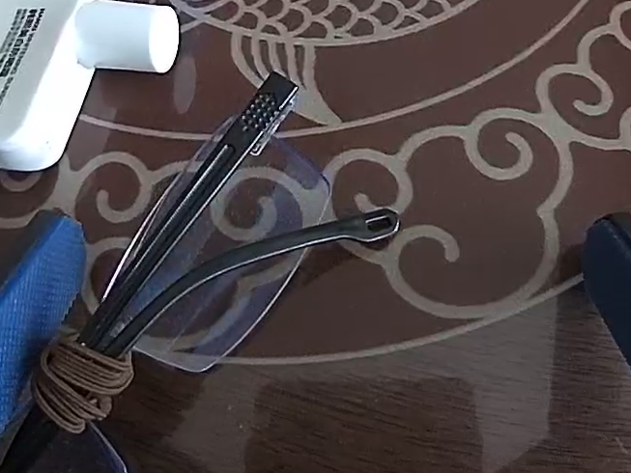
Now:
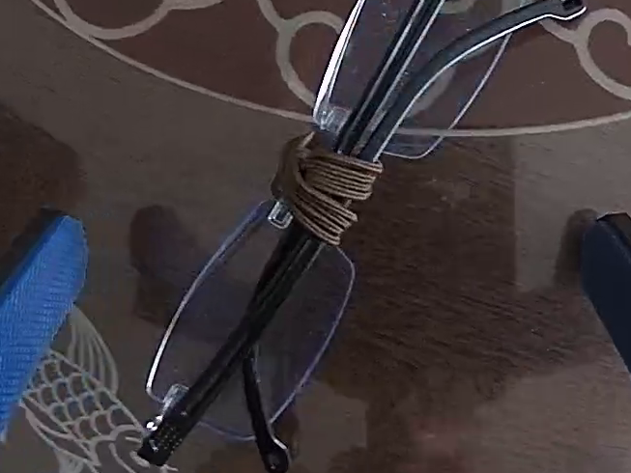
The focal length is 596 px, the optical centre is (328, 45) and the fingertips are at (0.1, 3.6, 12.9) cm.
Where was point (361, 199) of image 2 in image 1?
[110, 399]
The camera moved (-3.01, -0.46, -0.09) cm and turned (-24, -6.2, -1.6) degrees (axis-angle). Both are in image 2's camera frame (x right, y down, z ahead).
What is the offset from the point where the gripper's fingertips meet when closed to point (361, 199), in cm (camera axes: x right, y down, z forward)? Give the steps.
Match in image 1: (110, 399)
Lens distortion: too large to triangulate
Estimated depth ≈ 10.8 cm
Right of the camera = (x − centre x) × depth / focal length = (361 − 328) × 10.8 / 596 = 0.6 cm
Down from the camera = (y − centre y) × depth / focal length = (199 − 45) × 10.8 / 596 = 2.8 cm
Offset = (right, down, depth) − fingertips = (0.6, 2.8, 10.8) − (0.1, 3.6, 12.9) = (0.5, -0.8, -2.1) cm
Would the fingertips close on that exact spot? maybe
